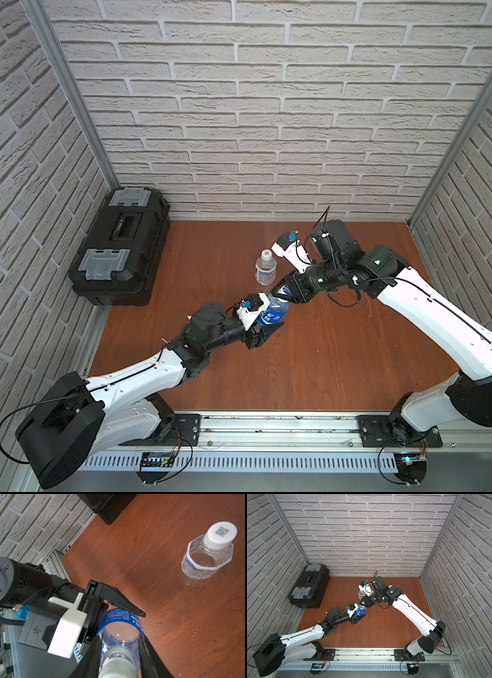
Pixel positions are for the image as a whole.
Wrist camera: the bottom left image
1. How far should you strafe to line up with the white-labelled bottle near (204, 559), in cm? Just the number. Count right as positive.
13.2
2. Along the gripper's pointing direction, how far is the fingertip plane from the white-labelled bottle near (204, 559), in cm? Just the number.
10.5
3. Find how much the white-labelled bottle near (204, 559) is above or below the end effector axis, per the wrist camera. In cm, please. Just the number. Positive means down.
-4.0
